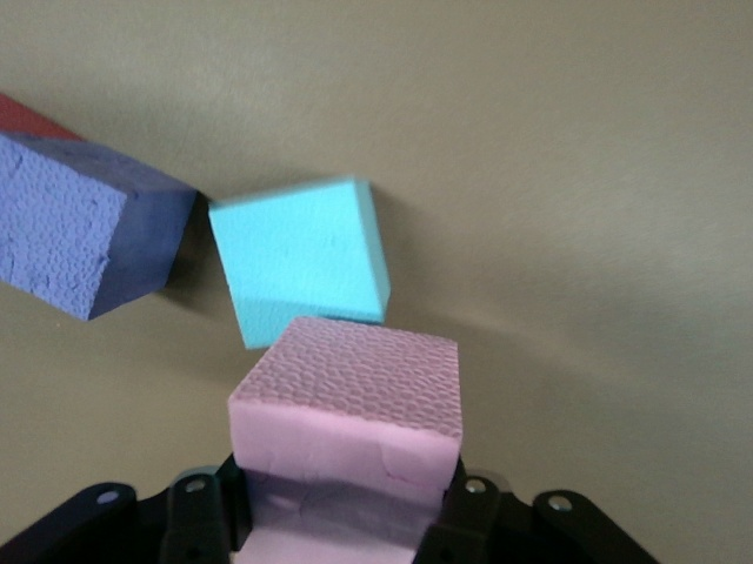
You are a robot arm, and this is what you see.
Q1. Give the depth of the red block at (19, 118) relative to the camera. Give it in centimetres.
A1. 21.3 centimetres

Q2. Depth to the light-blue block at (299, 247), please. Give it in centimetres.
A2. 18.0 centimetres

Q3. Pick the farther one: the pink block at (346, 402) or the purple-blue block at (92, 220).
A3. the purple-blue block

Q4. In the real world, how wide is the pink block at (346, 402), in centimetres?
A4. 5.8 centimetres

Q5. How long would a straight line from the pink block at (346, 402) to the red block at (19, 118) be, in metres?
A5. 0.218 metres

